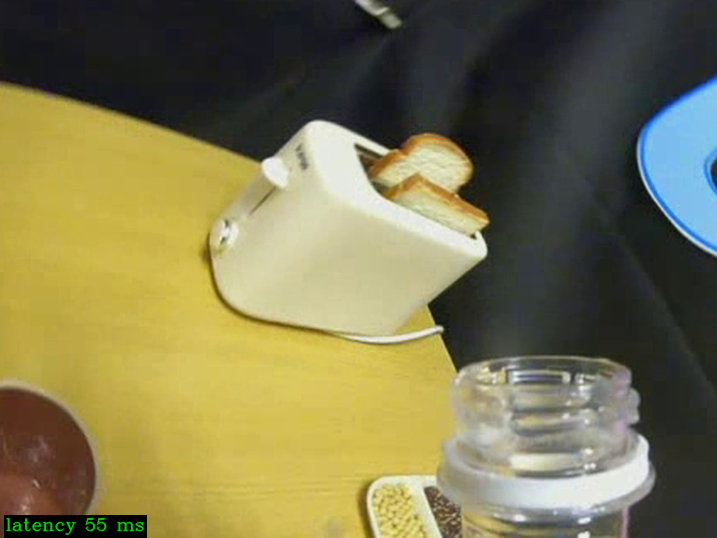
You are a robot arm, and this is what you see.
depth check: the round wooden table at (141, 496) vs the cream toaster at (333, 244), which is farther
the cream toaster

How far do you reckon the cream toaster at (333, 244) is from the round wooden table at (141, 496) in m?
0.242 m

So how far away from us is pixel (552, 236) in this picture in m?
0.687 m

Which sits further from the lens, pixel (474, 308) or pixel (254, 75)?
pixel (254, 75)

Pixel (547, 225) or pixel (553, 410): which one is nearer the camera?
pixel (553, 410)

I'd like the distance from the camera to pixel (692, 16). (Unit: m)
0.662 m

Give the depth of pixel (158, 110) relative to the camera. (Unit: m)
1.053 m

